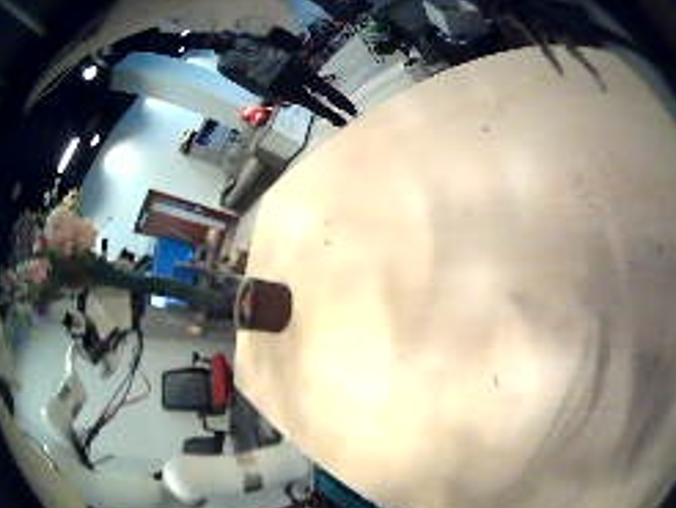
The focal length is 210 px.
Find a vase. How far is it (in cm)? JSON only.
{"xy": [262, 303], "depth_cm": 39.5}
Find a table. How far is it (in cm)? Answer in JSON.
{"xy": [507, 328], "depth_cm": 16.8}
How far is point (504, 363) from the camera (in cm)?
16.3
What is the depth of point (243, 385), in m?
0.601
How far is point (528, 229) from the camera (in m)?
0.163
